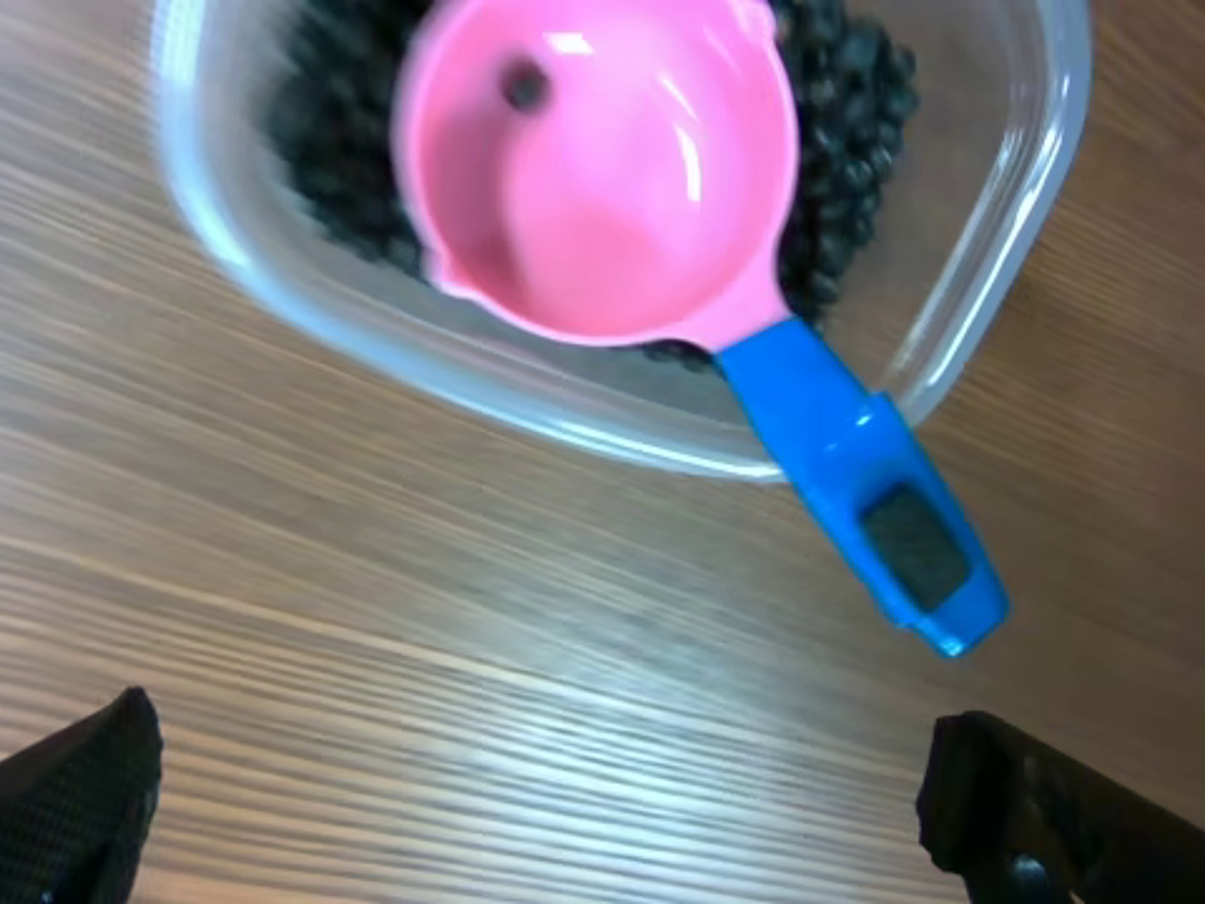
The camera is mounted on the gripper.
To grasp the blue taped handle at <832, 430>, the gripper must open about 0.9 inches.
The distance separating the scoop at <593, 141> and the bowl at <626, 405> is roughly 2.3 inches.
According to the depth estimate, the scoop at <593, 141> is 6.9 inches from the camera.
